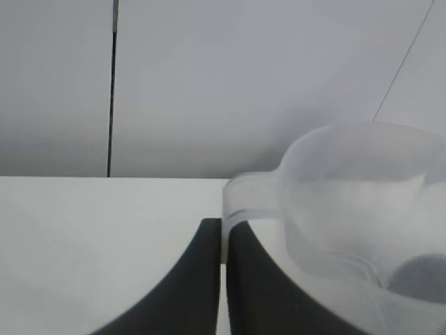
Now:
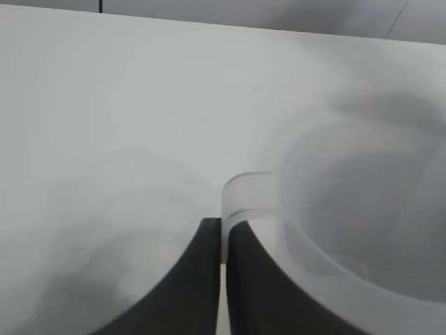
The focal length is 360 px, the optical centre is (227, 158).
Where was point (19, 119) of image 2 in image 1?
[40, 285]
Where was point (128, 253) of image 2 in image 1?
out of view
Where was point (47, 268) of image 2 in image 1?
out of view
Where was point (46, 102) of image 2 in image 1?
[60, 266]
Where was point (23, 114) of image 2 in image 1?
[42, 280]
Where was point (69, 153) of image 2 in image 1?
[75, 316]
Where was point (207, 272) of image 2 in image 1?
on the gripper
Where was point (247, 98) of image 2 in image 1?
hidden
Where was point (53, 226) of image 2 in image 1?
out of view
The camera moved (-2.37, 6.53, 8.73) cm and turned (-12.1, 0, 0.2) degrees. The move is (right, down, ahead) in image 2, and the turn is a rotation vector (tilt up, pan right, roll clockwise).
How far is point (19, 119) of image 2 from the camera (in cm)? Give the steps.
Match in image 1: (40, 285)
Lens distortion: small
Corrected for the turn = (40, 285) rotated by (12.1, 0, -0.2) degrees = (50, 205)
Disparity in y = 205 - 119 = 86 px
Pixels from centre = 205 - 158 = 47 px
Depth = (focal length · move down - pixels from centre · move ahead) / disparity = (360 · 6.53 - 47 · 8.73) / 86 = (2350.8 - 410.31) / 86 = 1940.49 / 86 = 22.6 cm
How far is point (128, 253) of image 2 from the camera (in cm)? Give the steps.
Match in image 1: out of view, so can't triangulate
Depth by eye ≈ 18.3 cm
